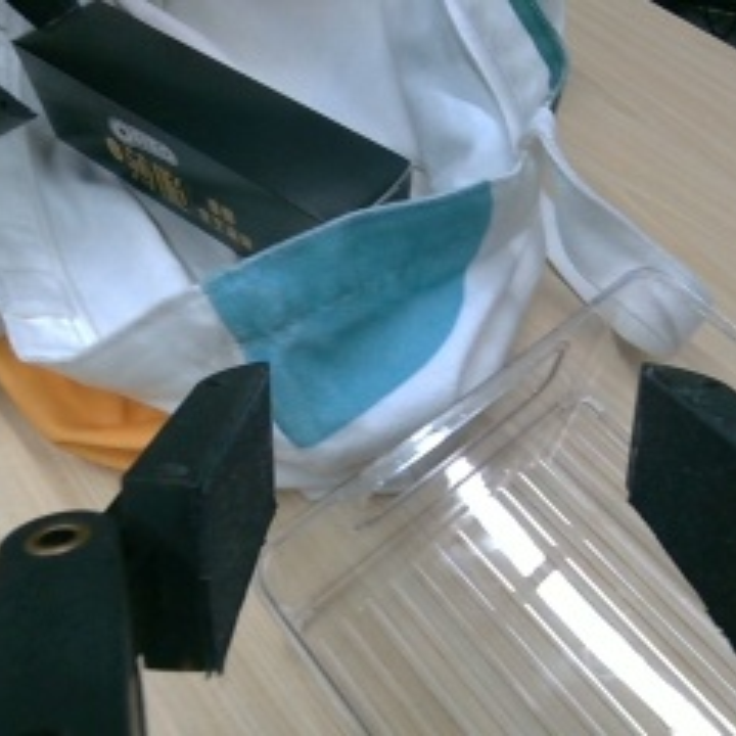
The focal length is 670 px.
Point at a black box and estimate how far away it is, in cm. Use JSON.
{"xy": [216, 145], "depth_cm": 26.1}
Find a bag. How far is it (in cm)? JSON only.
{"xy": [108, 305], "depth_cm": 26.7}
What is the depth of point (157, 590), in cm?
7.2
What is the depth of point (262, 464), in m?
0.09
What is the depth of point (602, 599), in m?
0.23
